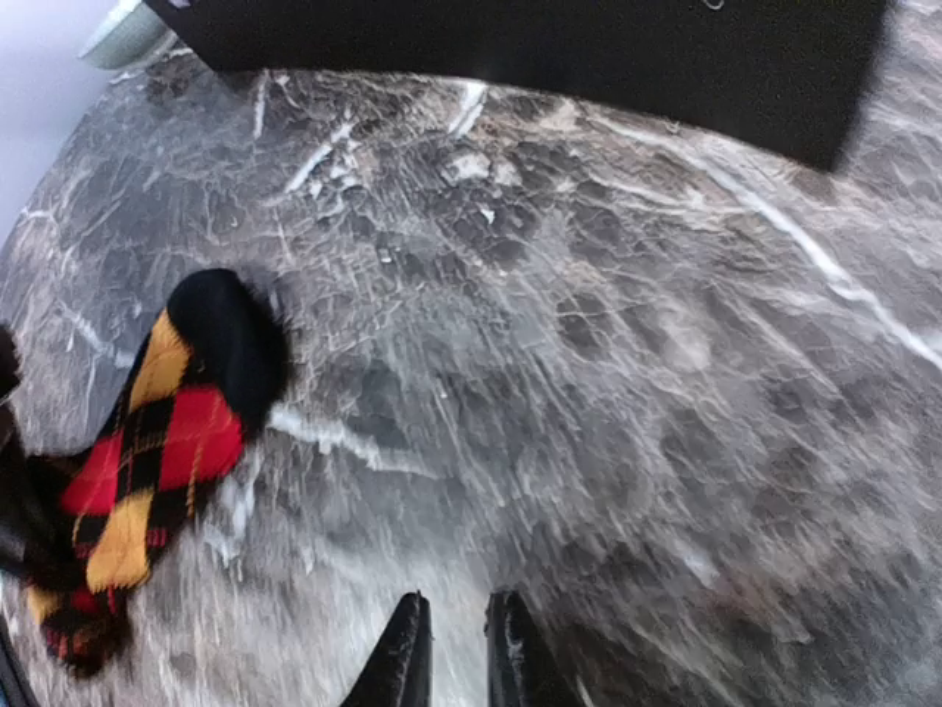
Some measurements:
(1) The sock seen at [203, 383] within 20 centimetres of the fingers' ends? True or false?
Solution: true
